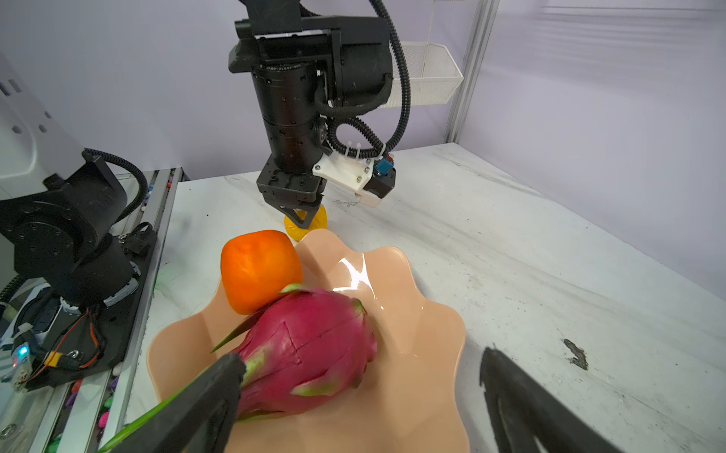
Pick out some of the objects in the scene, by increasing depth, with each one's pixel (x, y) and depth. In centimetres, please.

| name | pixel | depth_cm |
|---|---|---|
| pink dragon fruit | [301, 350] | 17.7 |
| peach scalloped bowl | [404, 401] | 21.7 |
| orange persimmon | [255, 267] | 22.3 |

